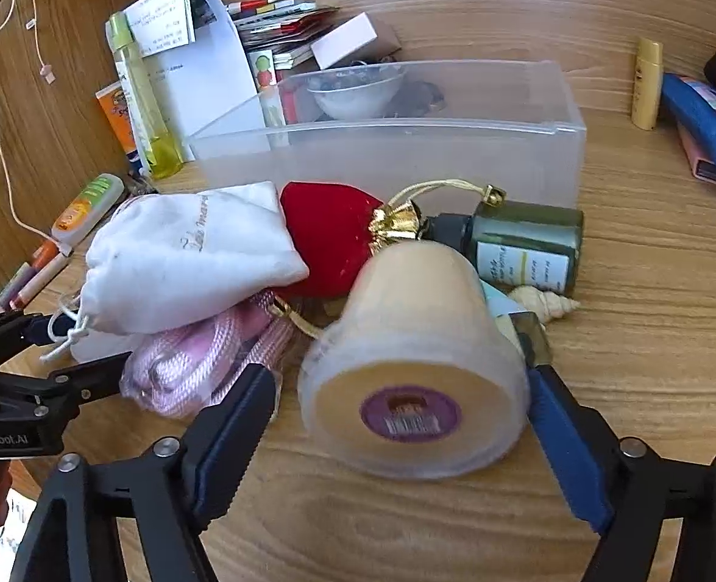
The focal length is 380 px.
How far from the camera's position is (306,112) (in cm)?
35.8

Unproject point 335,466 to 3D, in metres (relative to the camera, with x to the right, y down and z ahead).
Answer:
(-0.010, 0.068, 0.134)

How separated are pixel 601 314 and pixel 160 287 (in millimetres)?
196

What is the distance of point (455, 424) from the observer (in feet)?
0.325

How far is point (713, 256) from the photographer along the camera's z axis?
0.510ft

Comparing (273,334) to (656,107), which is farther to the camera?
(656,107)

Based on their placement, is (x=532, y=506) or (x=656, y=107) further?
(x=656, y=107)

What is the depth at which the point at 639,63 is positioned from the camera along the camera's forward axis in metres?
0.249

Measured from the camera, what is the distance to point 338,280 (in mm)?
164

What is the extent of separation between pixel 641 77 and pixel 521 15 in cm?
14.6

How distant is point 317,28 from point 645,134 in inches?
14.61

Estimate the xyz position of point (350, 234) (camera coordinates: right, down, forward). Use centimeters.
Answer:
(-0.4, -2.7, 18.1)

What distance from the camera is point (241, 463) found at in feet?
0.280

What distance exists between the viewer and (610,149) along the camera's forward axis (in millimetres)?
265

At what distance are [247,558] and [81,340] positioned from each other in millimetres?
113

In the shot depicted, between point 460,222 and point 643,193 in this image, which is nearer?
point 460,222

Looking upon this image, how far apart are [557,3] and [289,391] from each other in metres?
0.431

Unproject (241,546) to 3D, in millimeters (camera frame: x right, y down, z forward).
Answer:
(-48, 98, 115)

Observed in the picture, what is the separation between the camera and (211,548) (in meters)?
0.114

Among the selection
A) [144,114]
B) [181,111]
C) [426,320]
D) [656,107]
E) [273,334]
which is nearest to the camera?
[426,320]

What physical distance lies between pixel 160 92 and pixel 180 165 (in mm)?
99

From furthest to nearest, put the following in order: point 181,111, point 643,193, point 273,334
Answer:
point 181,111, point 643,193, point 273,334

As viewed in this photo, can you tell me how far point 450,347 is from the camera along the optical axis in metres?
0.086
